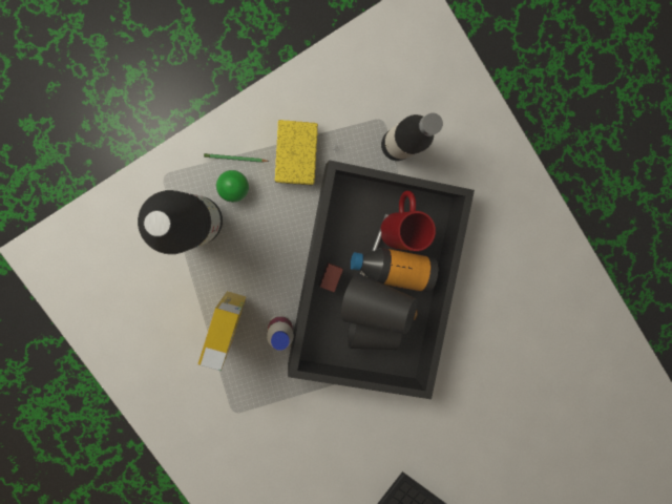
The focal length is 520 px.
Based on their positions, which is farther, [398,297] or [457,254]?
[457,254]

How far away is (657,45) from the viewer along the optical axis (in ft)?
5.65

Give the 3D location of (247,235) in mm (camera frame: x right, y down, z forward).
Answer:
(-162, -30, 950)

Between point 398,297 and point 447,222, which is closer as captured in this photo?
point 398,297

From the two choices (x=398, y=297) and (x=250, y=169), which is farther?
(x=250, y=169)

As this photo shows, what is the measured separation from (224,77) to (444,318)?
1.07m

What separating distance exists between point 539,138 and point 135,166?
1.30 metres

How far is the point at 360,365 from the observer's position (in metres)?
0.99

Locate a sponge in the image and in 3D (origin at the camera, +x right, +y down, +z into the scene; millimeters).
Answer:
[296, 152], at (-69, -174, 916)

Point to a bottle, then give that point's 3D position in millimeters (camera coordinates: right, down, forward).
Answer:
(398, 269), at (107, 30, 893)

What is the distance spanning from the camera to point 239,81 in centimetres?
159.3

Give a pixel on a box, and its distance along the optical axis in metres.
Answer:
(222, 331), 0.786 metres

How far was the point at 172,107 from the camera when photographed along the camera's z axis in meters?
1.58

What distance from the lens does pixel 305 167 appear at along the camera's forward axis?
919mm

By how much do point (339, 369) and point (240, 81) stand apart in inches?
39.94

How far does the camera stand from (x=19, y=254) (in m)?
0.91

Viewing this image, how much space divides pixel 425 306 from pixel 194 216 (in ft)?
1.61

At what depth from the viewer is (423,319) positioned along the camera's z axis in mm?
994

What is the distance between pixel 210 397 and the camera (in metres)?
0.97

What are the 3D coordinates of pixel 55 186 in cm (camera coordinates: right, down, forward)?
(-84.1, -19.6, 155.9)

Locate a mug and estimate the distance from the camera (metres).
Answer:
[411,229], 0.966 metres
